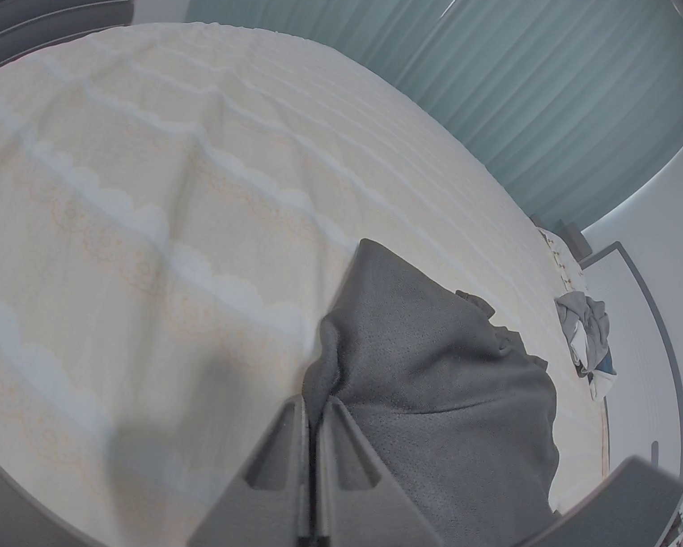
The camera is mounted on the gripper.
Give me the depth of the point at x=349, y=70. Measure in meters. 0.600 meters
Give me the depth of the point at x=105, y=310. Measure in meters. 0.061 meters
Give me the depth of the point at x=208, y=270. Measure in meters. 0.095 meters
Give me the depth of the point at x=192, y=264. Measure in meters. 0.092 meters
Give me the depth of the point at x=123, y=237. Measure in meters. 0.077 meters
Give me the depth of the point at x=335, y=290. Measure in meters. 0.133 meters
